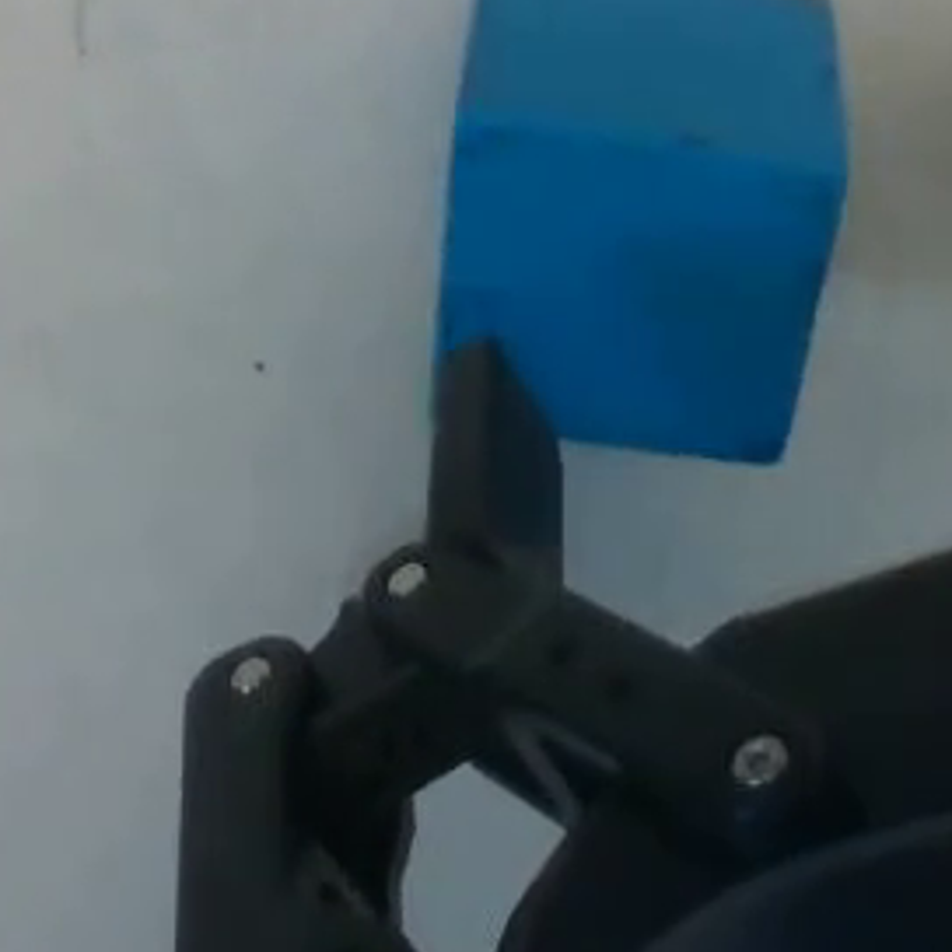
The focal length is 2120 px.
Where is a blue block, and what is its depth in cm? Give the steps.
Position in the image: (649, 159)
Endpoints: (454, 181), (835, 236)
Apparent size = sqrt((835 - 454)^2 + (236 - 181)^2) = 385 px
Physical size ≈ 4.8 cm
Distance = focal length * physical size / apparent size = 2120 * 4.8 / 385 = 26.4 cm
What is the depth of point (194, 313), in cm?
34.0
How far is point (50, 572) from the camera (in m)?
0.38
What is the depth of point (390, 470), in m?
0.36
